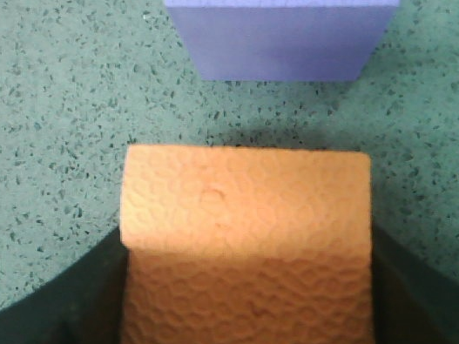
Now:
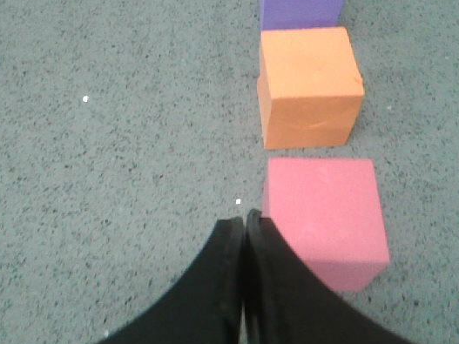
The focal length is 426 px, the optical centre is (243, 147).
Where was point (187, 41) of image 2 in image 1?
[50, 65]
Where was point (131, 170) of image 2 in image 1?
out of view
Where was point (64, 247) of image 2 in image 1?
out of view
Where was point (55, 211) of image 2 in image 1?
out of view
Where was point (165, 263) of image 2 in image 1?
out of view
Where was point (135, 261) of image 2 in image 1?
out of view
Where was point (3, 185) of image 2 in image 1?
out of view
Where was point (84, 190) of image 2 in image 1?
out of view
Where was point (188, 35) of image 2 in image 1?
[53, 48]
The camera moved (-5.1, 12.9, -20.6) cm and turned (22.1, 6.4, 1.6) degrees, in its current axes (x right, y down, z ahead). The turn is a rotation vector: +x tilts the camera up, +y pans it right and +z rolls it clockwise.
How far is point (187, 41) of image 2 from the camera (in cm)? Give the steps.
Same point in image 1: (50, 65)
Lens distortion: small
Without the rotation = (50, 65) rotated by (-22.1, -6.4, -1.6) degrees = (-12, 238)
Shift in x = -12 - 187 = -199 px
Pixels from centre = -12 - 243 = -255 px
Depth = (focal length * move right - pixels from centre * move ahead) / shift = (426 * (-5.1) - (-255) * (-20.6)) / (-199) = (-2172.6 - 5253) / (-199) = -7425.6 / (-199) = 37.3 cm
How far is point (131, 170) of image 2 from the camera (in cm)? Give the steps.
Same point in image 1: out of view, so can't triangulate
Depth by eye ~ 30.6 cm
